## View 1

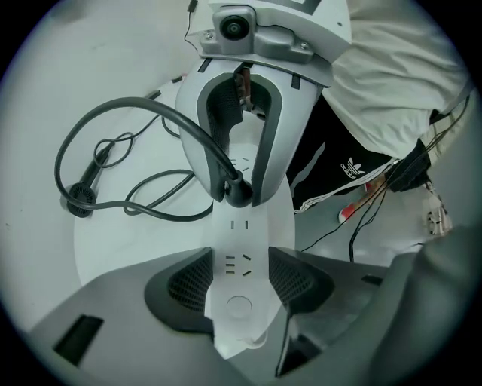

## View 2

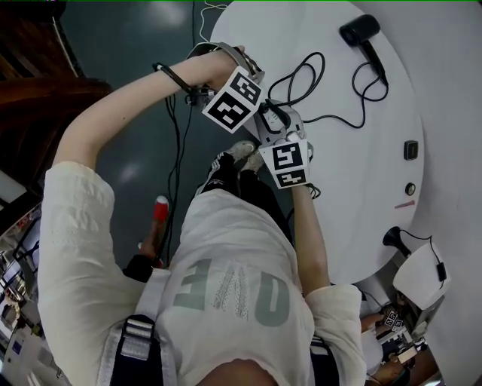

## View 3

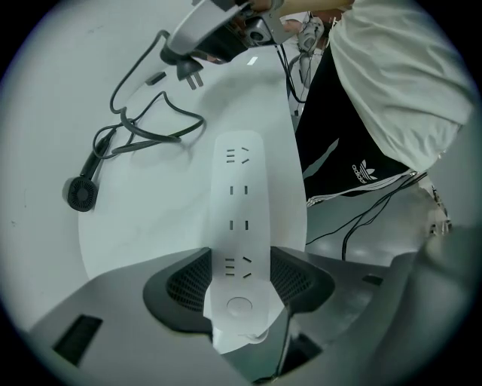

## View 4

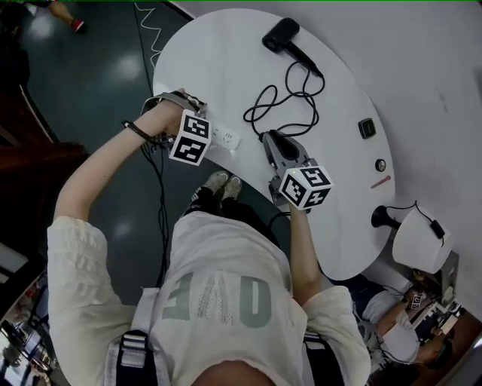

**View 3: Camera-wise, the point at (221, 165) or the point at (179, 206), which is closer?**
The point at (221, 165).

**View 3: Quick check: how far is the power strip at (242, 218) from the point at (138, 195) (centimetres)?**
About 17.1 centimeters.

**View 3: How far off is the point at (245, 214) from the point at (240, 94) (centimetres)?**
About 21.5 centimeters.

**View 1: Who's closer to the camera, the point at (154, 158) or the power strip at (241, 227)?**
The power strip at (241, 227).

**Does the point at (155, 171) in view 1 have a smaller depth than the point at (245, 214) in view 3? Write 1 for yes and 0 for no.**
0

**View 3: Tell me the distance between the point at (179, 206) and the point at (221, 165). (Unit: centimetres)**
About 7.9 centimeters.

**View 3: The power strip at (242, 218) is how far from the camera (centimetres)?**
About 9.4 centimeters.

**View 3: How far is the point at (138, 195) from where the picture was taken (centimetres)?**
About 14.4 centimeters.

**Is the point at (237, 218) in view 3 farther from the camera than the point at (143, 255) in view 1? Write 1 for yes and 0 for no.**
0

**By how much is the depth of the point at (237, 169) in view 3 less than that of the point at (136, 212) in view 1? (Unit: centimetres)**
4.1 centimeters.

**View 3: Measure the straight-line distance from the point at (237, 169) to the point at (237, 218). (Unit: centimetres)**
About 4.5 centimeters.

